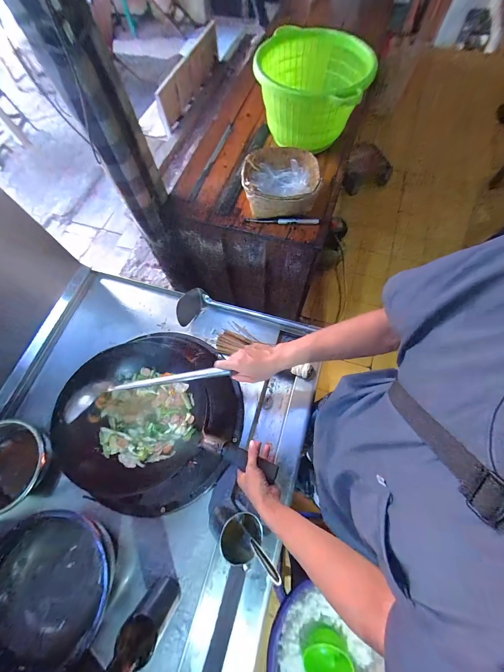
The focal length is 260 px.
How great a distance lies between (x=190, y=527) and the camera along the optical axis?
65.6cm

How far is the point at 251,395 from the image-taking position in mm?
769

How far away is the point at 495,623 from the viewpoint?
16.2 centimetres

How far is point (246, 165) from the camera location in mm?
808

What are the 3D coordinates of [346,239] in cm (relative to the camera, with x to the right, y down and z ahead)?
(56.3, -57.9, 154.9)

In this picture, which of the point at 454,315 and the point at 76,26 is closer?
the point at 454,315

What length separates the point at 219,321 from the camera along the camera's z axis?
2.804ft

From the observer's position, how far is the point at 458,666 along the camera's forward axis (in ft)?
0.621

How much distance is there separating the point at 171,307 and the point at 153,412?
1.127ft

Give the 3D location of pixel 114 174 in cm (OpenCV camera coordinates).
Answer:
(-37.4, -44.1, 70.8)

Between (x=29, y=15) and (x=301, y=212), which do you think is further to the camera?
(x=301, y=212)

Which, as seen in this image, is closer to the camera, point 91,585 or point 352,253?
point 91,585

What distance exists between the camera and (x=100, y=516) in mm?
679

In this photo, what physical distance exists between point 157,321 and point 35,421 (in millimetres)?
439

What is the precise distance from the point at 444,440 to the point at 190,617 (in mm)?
762

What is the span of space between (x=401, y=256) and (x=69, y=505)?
201.6cm

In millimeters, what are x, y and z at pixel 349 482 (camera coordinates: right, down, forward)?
(141, 213, 378)

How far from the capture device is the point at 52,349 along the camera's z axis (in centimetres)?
81.8

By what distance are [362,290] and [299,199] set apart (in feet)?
3.724

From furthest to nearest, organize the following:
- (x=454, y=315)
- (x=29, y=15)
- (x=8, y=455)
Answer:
(x=8, y=455)
(x=29, y=15)
(x=454, y=315)

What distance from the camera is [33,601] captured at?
1.893ft

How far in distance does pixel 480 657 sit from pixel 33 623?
833 millimetres

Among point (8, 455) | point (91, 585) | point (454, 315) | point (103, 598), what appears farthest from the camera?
point (8, 455)
